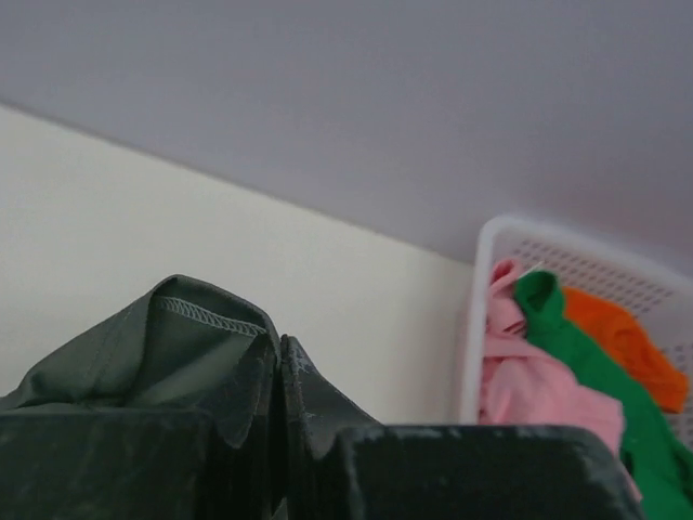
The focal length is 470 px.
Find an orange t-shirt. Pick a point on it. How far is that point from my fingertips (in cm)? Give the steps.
Where the fingertips would meet: at (278, 350), depth ≈ 14.8 cm
Orange t-shirt: at (627, 338), depth ≈ 42.3 cm
Ahead = object depth − fingertip depth = 42.3 − 14.8 = 27.5 cm
Right of the fingertips ≈ 31.3 cm
Down from the fingertips ≈ 3.9 cm
Straight-line distance = √(ahead² + right² + down²) = √(27.5² + 31.3² + 3.9²) = 41.8 cm
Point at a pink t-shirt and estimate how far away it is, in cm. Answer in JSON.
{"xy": [520, 385], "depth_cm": 33.4}
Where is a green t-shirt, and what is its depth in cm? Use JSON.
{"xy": [575, 348], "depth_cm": 38.9}
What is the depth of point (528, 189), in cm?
41.7
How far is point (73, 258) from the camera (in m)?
0.452
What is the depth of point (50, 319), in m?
0.424
